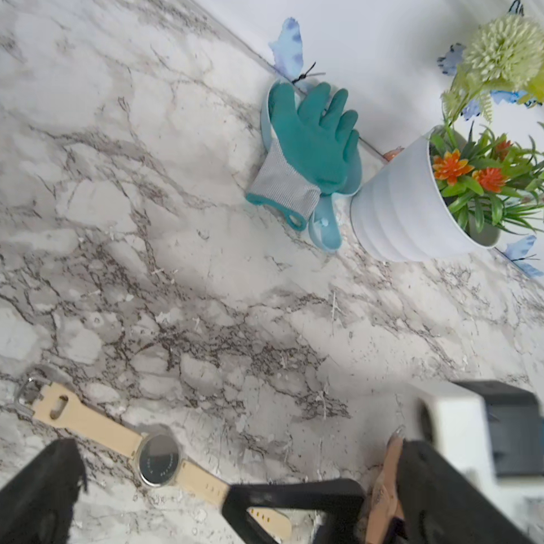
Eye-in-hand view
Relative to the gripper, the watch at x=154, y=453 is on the left.
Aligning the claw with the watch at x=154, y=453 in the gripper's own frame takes 5.6 cm left and 15.1 cm down.
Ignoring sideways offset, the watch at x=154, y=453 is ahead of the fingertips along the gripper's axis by 10.8 cm.
